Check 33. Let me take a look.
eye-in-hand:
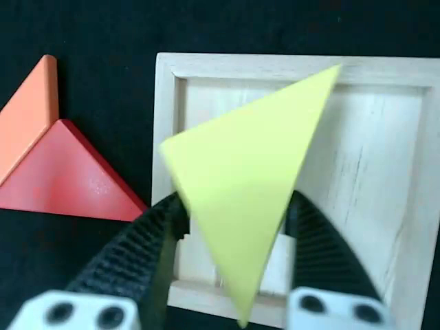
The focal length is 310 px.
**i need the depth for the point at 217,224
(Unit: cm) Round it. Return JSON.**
{"answer_cm": 12}

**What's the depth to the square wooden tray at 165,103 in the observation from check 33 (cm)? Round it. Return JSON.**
{"answer_cm": 15}

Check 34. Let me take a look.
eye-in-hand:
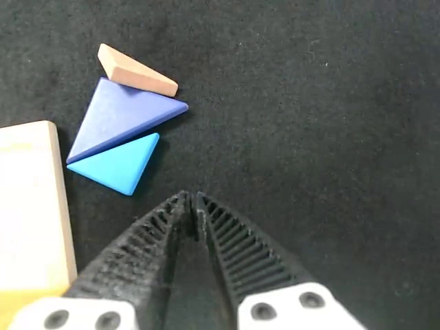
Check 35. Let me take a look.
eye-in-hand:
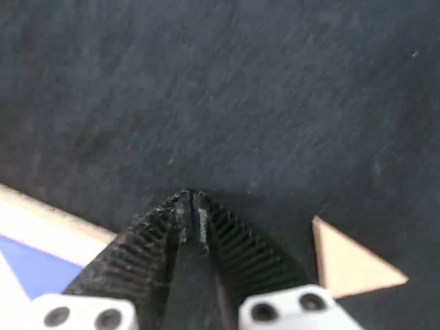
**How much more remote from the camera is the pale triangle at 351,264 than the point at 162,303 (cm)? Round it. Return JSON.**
{"answer_cm": 5}

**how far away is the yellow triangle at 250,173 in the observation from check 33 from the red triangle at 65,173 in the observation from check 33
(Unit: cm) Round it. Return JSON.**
{"answer_cm": 11}

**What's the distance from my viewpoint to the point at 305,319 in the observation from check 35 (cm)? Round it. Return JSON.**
{"answer_cm": 7}

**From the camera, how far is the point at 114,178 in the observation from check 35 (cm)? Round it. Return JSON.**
{"answer_cm": 12}

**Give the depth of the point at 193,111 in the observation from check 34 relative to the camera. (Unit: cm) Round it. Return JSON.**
{"answer_cm": 17}

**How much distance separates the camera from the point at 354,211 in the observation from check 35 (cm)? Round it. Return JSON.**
{"answer_cm": 14}

